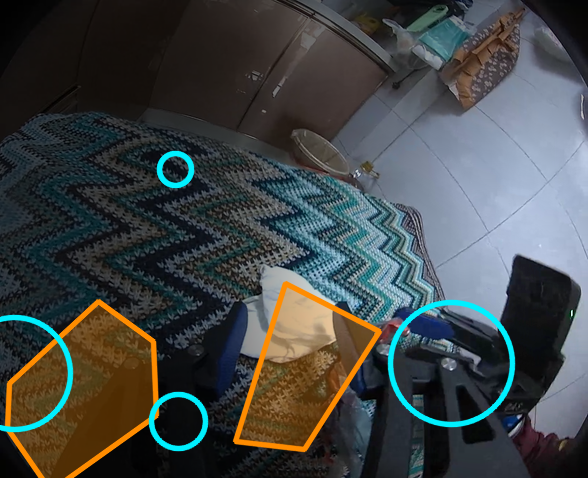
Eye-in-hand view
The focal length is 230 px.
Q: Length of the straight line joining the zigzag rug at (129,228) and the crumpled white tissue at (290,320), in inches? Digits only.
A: 4.4
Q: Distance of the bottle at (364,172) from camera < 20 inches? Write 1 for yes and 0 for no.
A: 0
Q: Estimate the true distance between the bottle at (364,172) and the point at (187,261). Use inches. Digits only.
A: 38.0
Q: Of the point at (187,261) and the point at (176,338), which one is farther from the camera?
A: point at (187,261)
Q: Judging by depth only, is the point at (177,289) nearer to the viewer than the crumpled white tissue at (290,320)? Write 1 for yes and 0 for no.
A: 1
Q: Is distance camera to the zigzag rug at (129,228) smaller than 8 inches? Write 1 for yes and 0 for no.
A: 1
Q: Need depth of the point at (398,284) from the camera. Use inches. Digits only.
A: 9.6
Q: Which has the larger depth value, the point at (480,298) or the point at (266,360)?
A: point at (480,298)
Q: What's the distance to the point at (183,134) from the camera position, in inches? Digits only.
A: 6.4
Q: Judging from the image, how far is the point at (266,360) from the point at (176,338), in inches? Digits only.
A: 2.0
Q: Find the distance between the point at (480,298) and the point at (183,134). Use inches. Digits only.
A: 32.3
